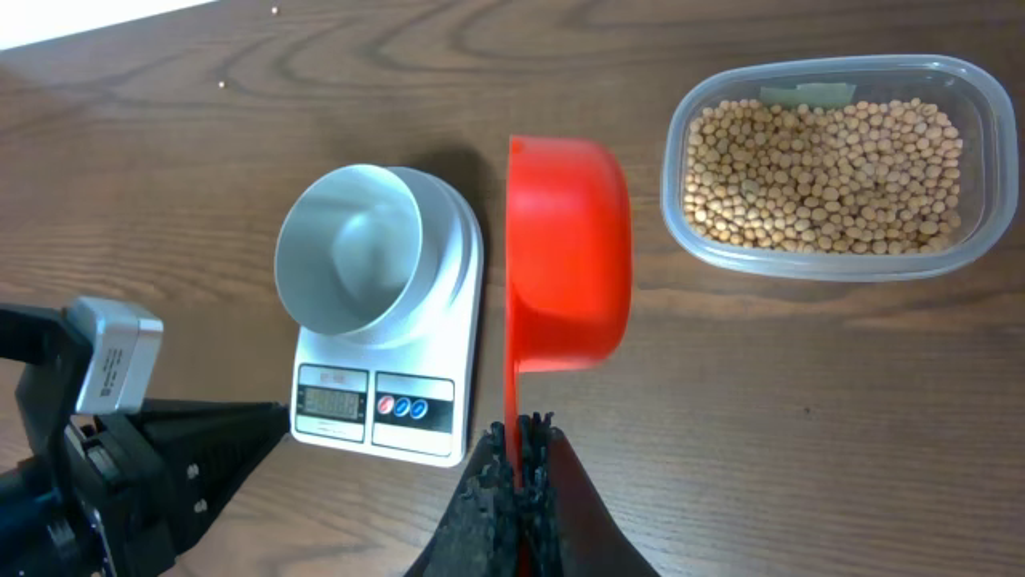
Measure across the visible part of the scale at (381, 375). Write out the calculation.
Actual size: about 21.0 cm
Edges: (361, 450), (388, 169)
Size in the image = sqrt((388 - 361)^2 + (450 - 169)^2) = 282 px
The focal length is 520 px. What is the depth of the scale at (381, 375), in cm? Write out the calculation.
Depth = focal length * actual size / size in the image = 520 * 21.0 / 282 = 38.7 cm
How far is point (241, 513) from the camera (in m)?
0.435
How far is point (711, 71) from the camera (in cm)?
37.6
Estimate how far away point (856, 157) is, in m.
0.286
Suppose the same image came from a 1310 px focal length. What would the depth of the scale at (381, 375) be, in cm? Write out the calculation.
Depth = focal length * actual size / size in the image = 1310 * 21.0 / 282 = 97.6 cm
